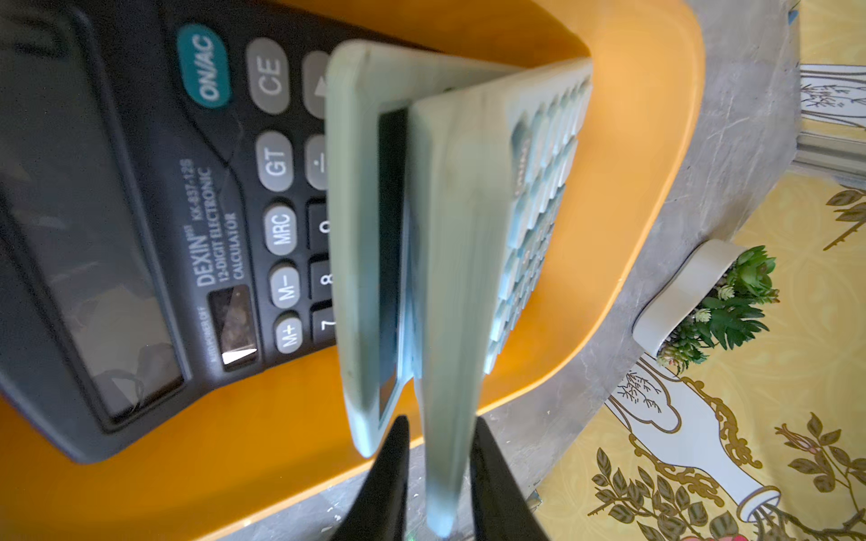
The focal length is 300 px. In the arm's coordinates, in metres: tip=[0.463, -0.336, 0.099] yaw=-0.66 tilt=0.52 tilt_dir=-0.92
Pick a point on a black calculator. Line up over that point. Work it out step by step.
Black calculator: pixel (167, 278)
Going straight down, the gripper lands at: (407, 382)
Error right in the image ≈ -0.059 m
Error up in the image ≈ 0.042 m
Image right, in the arm's axes = (cos(yaw), sin(yaw)) = (cos(-0.66), sin(-0.66)) = (0.790, -0.613)
Image up, in the arm's axes = (-sin(yaw), cos(yaw)) = (0.613, 0.790)
Move = error right × image right + error up × image up = -0.059 × (0.790, -0.613) + 0.042 × (0.613, 0.790) = (-0.021, 0.069) m
Goal = tip + move = (0.463, -0.336) + (-0.021, 0.069) = (0.442, -0.267) m
Length of the move = √((-0.021)² + 0.069²) = 0.072 m
Lined up before moving (within 0.02 m)? 0.072 ≥ 0.02, so no
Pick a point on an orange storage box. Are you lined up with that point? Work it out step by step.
Orange storage box: pixel (257, 446)
Going straight down, the gripper lands at: (407, 382)
Error right in the image ≈ -0.055 m
Error up in the image ≈ -0.021 m
Image right, in the arm's axes = (cos(yaw), sin(yaw)) = (cos(-0.66), sin(-0.66)) = (0.790, -0.613)
Image up, in the arm's axes = (-sin(yaw), cos(yaw)) = (0.613, 0.790)
Move = error right × image right + error up × image up = -0.055 × (0.790, -0.613) + (-0.021) × (0.613, 0.790) = (-0.056, 0.017) m
Goal = tip + move = (0.463, -0.336) + (-0.056, 0.017) = (0.407, -0.319) m
Length of the move = √((-0.056)² + 0.017²) = 0.059 m
Lined up (within 0.02 m)? 0.059 ≥ 0.02, so no
